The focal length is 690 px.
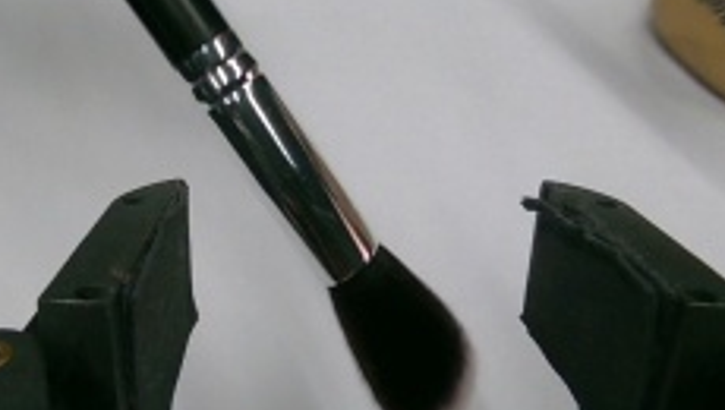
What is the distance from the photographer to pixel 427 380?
0.127 m

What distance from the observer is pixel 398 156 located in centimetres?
23.0

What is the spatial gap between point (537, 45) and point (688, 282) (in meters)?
0.209

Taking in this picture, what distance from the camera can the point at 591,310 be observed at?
89 millimetres

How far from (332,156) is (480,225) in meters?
0.053

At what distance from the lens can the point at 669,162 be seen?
0.236 metres

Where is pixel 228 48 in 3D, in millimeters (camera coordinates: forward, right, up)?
(112, -22, 26)

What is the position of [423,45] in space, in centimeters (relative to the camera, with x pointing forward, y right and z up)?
(26.8, 2.3, 6.1)

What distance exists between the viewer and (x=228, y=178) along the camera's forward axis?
0.219 metres

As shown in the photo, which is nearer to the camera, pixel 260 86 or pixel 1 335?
pixel 1 335

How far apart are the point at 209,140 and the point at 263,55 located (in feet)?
0.158

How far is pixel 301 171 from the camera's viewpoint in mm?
116

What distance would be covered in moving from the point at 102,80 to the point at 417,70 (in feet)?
0.382

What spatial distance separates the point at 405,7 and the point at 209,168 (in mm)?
114

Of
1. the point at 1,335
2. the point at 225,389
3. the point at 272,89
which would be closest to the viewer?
the point at 1,335

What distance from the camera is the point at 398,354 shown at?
0.411 ft

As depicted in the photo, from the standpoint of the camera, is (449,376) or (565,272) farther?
(449,376)

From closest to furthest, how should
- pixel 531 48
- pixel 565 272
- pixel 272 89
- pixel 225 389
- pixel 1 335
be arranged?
1. pixel 1 335
2. pixel 565 272
3. pixel 272 89
4. pixel 225 389
5. pixel 531 48

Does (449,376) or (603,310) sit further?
(449,376)

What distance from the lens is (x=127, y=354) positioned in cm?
7.2

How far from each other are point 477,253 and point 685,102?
4.24 inches

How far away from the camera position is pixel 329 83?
251 mm

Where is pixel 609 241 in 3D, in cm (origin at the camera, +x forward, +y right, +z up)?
(8.7, 3.0, -0.4)
